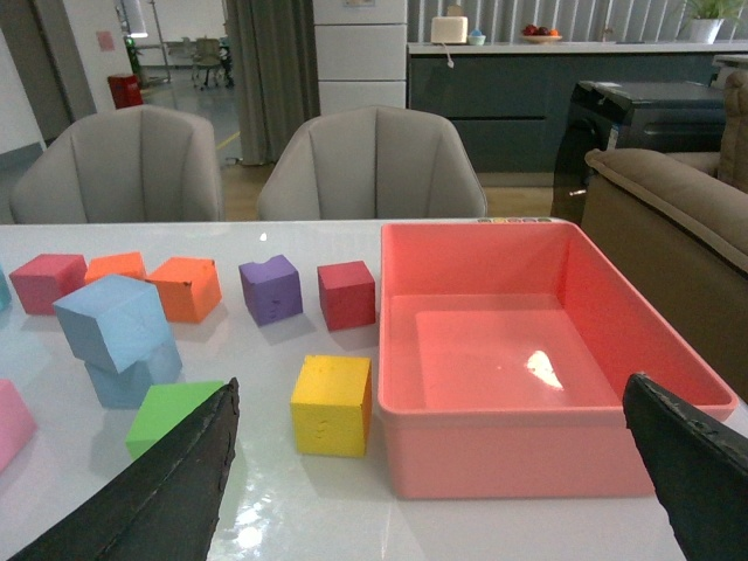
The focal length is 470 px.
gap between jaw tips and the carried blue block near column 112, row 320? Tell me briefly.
Looks like 37.3 centimeters.

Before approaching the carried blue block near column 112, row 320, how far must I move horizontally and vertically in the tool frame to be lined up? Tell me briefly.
Go 23.2 centimeters left and 15.3 centimeters down.

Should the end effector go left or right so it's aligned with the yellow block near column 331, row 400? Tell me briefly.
Left, that's it.

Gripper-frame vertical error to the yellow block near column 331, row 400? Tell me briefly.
It's 19.8 centimeters down.

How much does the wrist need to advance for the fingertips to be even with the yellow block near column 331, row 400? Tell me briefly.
Around 20.3 centimeters to go.

